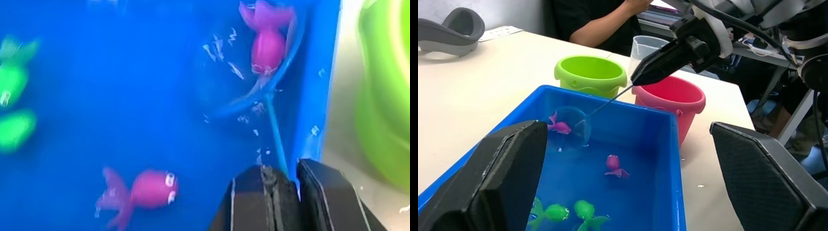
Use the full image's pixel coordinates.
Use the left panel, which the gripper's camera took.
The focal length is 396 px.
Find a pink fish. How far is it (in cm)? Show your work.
Position in the image: (265, 45)
Opposite edges: (252, 70), (269, 4)
Size in the image = √((269 − 252)² + (70 − 4)²) = 68 px
Actual size ≈ 3.4 cm
Depth = focal length × actual size ÷ size in the image = 396 × 3.4 ÷ 68 = 19.8 cm
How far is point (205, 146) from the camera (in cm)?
19.5
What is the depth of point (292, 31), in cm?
18.8
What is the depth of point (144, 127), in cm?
20.0
